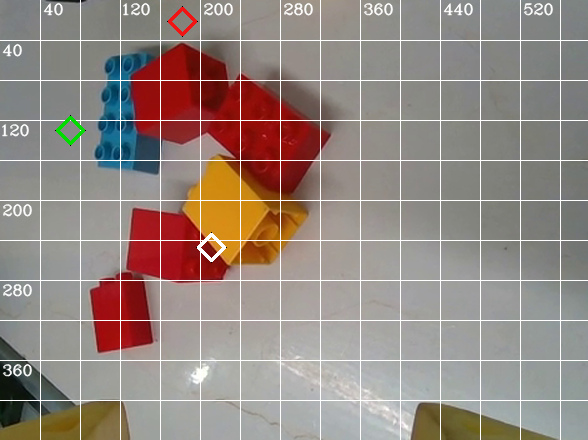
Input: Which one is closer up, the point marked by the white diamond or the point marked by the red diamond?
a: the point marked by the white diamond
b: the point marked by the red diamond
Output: a
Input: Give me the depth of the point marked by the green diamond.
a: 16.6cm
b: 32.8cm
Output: b
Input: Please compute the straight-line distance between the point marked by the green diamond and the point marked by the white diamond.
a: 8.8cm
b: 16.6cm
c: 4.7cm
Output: b
